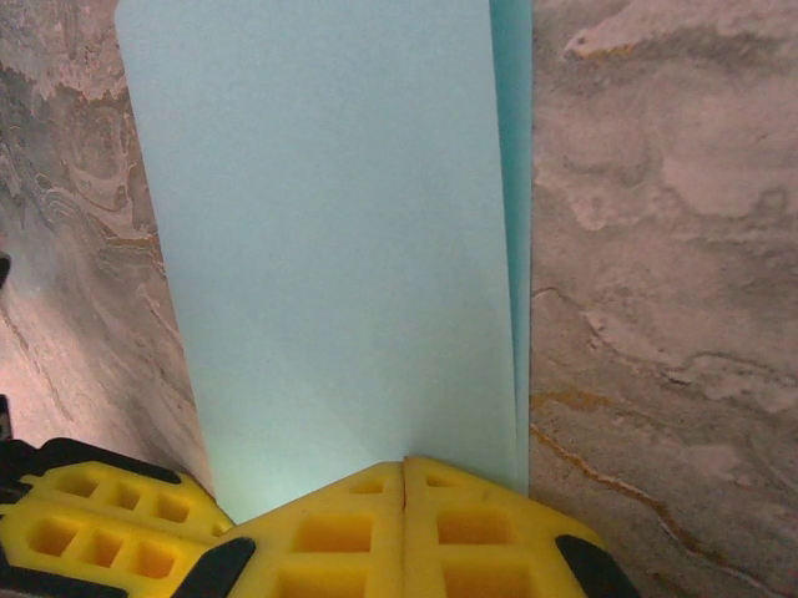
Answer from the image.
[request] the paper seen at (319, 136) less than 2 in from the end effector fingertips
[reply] no
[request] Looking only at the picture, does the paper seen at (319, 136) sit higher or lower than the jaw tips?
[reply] higher
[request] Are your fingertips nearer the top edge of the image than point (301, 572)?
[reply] yes
